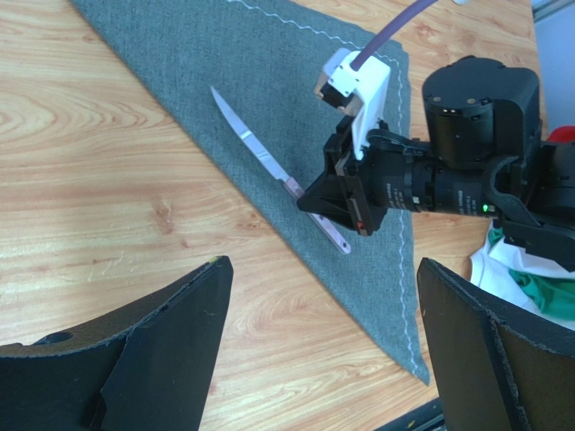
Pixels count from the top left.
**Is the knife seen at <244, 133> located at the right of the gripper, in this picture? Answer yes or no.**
no

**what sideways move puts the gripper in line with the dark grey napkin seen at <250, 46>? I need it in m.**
left 0.087 meters

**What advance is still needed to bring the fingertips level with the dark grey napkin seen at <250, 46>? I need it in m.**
0.344 meters

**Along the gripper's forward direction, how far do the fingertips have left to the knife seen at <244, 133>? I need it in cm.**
25.7 centimeters

